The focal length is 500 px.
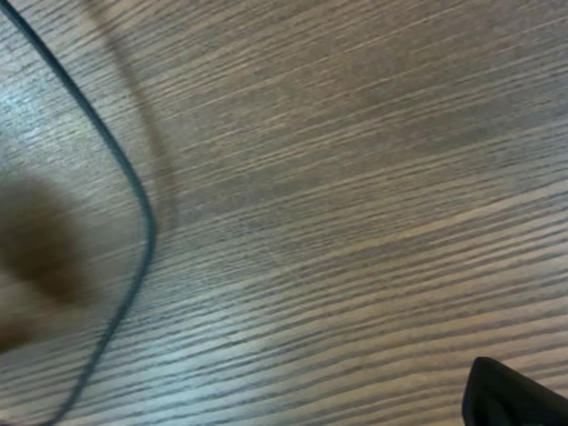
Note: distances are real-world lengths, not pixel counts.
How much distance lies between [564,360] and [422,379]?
2.30 inches

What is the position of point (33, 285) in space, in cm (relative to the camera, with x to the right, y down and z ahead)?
(-12.5, 3.6, 23.7)

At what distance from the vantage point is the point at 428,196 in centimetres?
20.5

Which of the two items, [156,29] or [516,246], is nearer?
[156,29]

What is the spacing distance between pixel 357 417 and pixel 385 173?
125mm

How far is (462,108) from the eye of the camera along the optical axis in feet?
0.626

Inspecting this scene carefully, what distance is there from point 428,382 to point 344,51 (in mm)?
153

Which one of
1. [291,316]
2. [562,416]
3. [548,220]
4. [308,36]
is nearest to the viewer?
[562,416]

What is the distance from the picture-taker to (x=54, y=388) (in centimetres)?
26.2

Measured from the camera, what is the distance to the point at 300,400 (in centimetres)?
25.0

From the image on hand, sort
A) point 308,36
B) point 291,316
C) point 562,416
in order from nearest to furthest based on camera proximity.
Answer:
point 562,416 < point 308,36 < point 291,316

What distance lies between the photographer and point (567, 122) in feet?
0.625

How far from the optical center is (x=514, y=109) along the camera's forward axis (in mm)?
190

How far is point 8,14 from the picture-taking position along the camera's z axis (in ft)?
0.611

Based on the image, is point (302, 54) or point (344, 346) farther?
point (344, 346)

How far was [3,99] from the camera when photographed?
200mm

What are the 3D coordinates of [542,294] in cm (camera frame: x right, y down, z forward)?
(10.4, 3.3, 21.8)

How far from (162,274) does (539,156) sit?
16.2 cm

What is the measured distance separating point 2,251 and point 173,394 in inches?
4.43

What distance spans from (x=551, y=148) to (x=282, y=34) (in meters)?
0.107

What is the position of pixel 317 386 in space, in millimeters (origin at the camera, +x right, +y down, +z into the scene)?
(15, 83, 246)

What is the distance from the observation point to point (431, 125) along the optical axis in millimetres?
194
